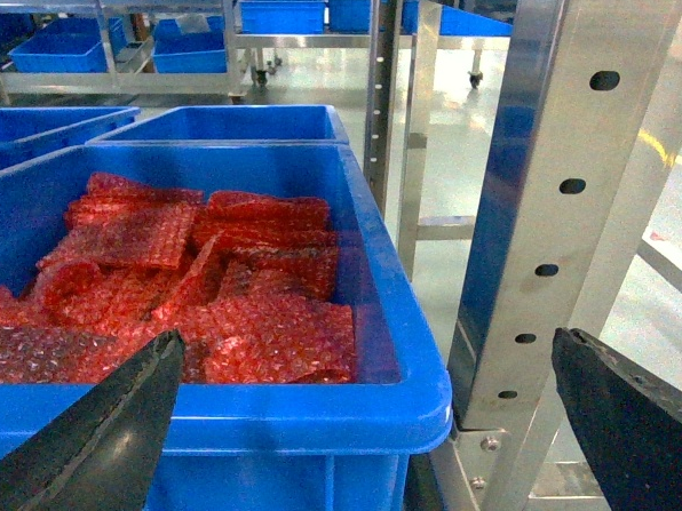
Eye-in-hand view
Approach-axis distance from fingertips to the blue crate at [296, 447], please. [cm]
1.7 centimetres
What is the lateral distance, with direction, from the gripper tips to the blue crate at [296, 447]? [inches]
0.7 inches to the left
